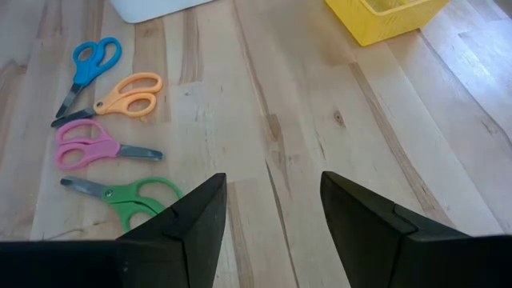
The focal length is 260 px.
To line the hand up with the yellow basket at column 378, row 19, how far left or right, and how far up or down? (in mm)
Right: 116mm, up: 80mm.

The green scissors at column 120, row 196, left of the hand or right of it?
Left.

How far away from the fingertips is the blue scissors at column 90, row 69? (in mm)
Approximately 308mm.

What's the range from the camera to the green scissors at column 120, row 196? (in mm)
Approximately 237mm.

how much further forward from the jaw tips to the yellow basket at column 378, row 19
(in mm)
Approximately 198mm.

